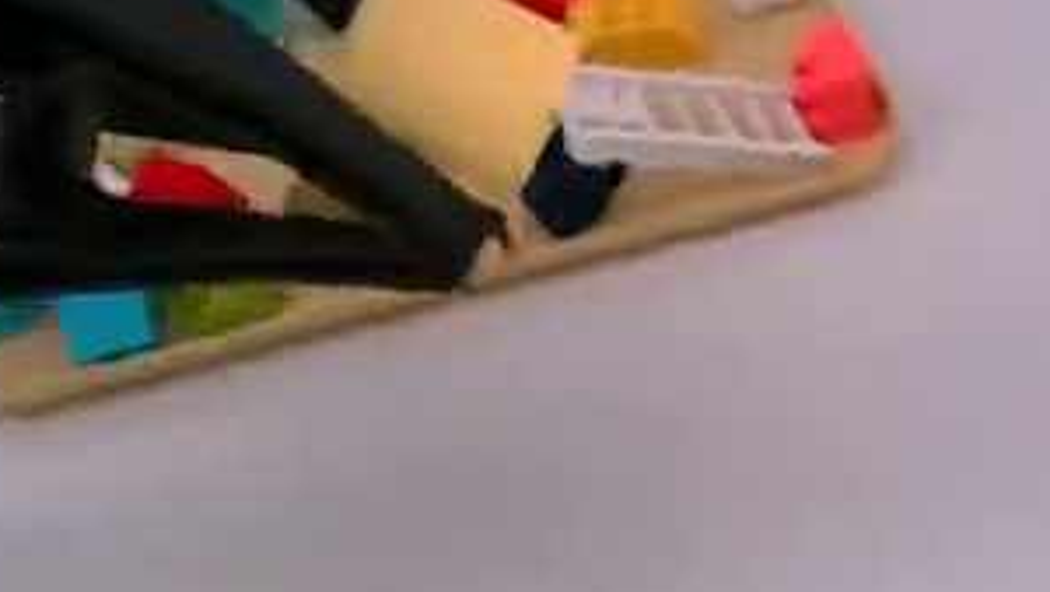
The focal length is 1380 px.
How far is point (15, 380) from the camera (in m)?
0.530
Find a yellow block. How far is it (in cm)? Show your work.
Pixel: (456, 71)
Edge pixels: (366, 0), (548, 135)
Size in pixels = sqrt((548 - 366)^2 + (135 - 0)^2) = 227 px
Real size ≈ 3.3 cm
Depth = focal length * real size / size in pixels = 1380 * 3.3 / 227 = 20.1 cm
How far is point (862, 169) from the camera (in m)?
0.505
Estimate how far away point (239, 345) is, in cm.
51.1
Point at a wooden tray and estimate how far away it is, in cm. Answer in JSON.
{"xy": [22, 373], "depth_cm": 53.0}
